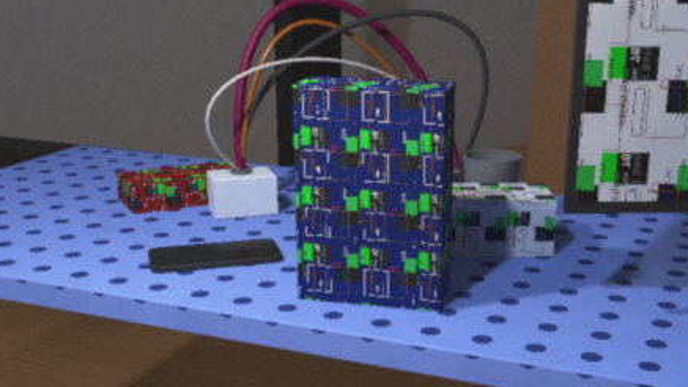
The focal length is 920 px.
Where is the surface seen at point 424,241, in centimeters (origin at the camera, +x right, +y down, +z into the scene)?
(7.6, 4.6, 87.3)

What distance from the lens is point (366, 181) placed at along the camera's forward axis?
0.874 m

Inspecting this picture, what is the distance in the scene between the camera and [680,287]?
0.944 m

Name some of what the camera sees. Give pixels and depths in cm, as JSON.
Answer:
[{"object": "phone", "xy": [213, 255], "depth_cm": 103.3}, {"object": "box", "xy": [166, 187], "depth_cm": 122.8}]

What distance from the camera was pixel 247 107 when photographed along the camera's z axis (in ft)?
3.900

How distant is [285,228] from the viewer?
3.783ft

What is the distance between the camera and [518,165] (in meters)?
1.122

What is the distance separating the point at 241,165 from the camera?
1203 millimetres

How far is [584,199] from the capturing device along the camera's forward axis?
0.817 meters

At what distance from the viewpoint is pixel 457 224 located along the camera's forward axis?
1.034 meters

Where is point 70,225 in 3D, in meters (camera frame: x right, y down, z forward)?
(-0.340, 0.041, 1.174)
